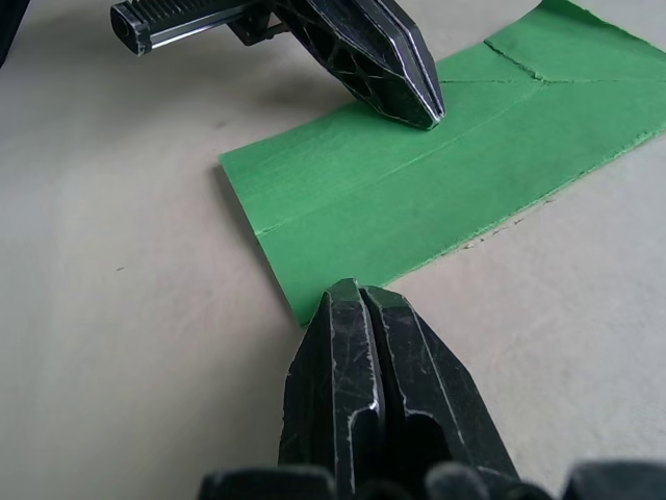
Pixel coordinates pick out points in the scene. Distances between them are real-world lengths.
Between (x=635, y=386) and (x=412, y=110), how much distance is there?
3.77 inches

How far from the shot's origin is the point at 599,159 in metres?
0.119

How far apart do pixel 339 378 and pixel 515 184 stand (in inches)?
3.42

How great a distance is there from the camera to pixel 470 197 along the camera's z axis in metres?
0.120

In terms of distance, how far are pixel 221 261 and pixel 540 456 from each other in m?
0.094

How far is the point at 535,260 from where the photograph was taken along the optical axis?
0.107m

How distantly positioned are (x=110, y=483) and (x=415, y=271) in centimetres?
8.8

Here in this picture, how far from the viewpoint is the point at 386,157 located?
0.134 metres

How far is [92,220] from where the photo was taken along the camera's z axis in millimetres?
143

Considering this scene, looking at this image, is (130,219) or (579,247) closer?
(579,247)

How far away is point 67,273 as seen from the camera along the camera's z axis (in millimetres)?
130

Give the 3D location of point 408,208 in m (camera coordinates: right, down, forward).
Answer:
(0.022, -0.011, 0.121)

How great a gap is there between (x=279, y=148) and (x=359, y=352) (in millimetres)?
98

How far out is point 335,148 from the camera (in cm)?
14.1

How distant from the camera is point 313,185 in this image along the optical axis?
133 mm

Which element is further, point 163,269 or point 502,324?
point 163,269

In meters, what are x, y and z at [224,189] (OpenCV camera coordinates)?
(-0.037, -0.020, 0.139)

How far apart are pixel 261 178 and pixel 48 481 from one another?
99 mm

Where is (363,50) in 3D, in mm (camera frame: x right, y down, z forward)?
(9, -61, 125)

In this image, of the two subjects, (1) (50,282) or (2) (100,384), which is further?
(1) (50,282)

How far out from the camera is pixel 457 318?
0.332 feet
